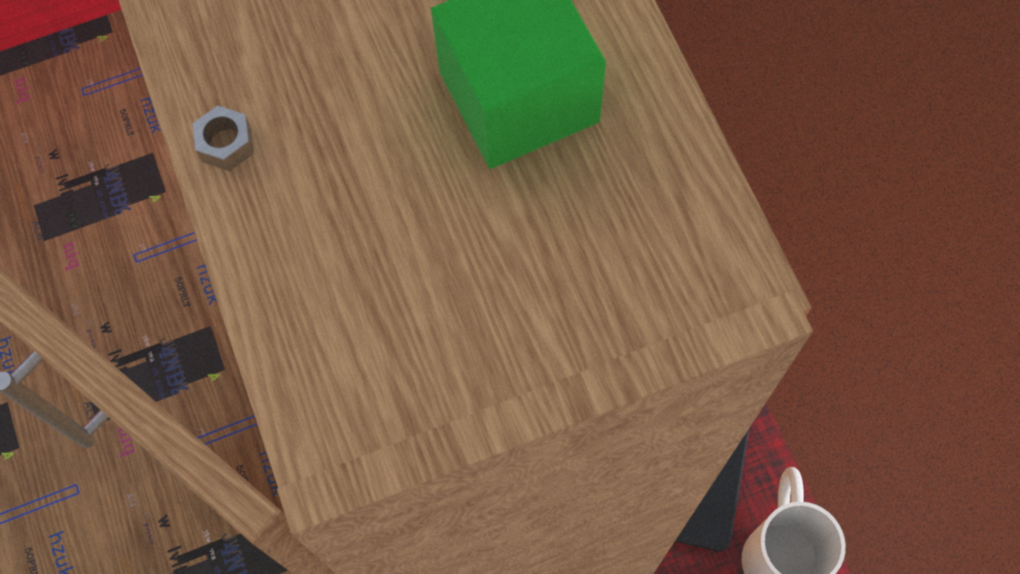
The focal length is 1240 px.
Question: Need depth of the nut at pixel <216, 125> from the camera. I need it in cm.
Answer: 45.6 cm

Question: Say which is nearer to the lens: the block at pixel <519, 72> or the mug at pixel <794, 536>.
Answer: the block

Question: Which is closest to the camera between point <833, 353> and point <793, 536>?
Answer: point <793, 536>

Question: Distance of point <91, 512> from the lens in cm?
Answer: 109.3 cm

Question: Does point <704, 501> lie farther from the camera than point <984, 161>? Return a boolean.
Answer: false

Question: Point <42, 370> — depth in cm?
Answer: 114.0 cm

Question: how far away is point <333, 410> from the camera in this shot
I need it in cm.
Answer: 42.2 cm

